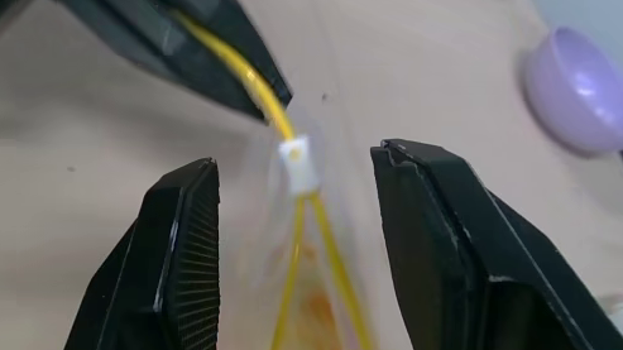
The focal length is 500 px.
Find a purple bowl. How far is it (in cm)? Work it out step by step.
Location: (588, 91)
Endpoints: (537, 46), (622, 149)
Size in the image = √((622 − 537)² + (149 − 46)²) = 134 px
True size ≈ 11.8 cm
Distance from the camera = focal length × true size / size in the image = 500 × 11.8 / 134 = 44.0 cm
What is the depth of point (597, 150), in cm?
44.0
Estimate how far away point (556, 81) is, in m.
0.454
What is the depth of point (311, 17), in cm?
35.9
